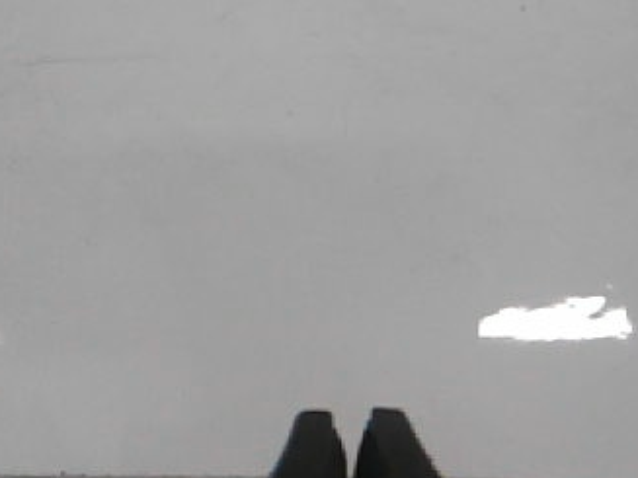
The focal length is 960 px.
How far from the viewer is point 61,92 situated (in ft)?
0.569

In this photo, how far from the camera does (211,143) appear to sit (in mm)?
169

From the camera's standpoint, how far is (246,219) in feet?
0.546

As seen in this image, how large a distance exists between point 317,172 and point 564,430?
5.9 centimetres

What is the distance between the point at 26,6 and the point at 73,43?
1.1 cm

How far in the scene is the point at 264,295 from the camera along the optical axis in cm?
16.4

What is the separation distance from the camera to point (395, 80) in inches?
6.52

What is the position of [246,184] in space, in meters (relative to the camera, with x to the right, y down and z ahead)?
(-0.013, -0.010, 0.167)

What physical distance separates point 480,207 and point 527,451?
4.0cm

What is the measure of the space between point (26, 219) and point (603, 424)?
4.11 inches

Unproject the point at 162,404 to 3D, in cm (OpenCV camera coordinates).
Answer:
(-2.6, 2.8, 16.4)

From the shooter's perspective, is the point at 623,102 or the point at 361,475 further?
the point at 623,102

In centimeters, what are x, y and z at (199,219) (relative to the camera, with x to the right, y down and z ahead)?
(-2.1, -0.3, 16.7)

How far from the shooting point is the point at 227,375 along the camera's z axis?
163mm

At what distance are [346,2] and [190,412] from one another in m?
0.076

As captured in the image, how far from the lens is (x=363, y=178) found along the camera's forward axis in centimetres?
16.4

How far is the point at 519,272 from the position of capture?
0.526ft

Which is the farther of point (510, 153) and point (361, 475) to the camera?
point (510, 153)

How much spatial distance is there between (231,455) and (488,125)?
7.0 centimetres

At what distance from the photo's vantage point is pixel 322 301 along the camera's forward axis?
0.163 m

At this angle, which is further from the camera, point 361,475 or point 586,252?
point 586,252
